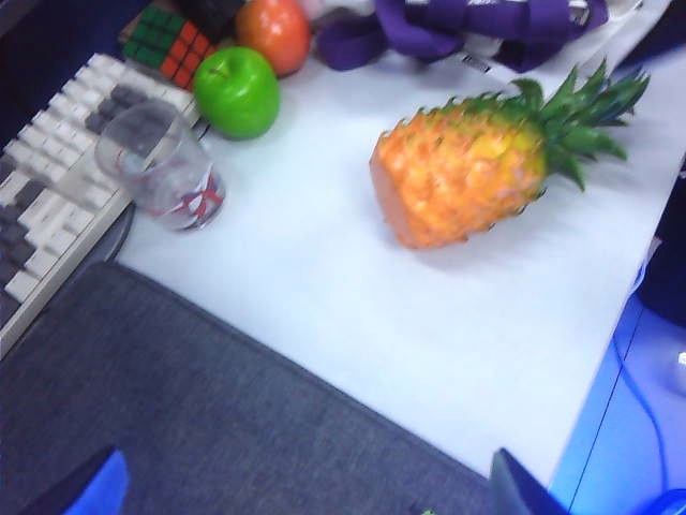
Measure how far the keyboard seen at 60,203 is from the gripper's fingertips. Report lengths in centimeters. 43.4 centimeters
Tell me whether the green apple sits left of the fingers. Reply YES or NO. YES
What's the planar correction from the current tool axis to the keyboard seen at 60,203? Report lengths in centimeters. left 25.5 centimeters, then down 8.9 centimeters
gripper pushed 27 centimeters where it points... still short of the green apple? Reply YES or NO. YES
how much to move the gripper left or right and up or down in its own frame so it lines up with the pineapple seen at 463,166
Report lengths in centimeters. right 8.0 centimeters, then down 2.3 centimeters
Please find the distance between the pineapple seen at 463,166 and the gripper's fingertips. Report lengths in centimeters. 25.8 centimeters
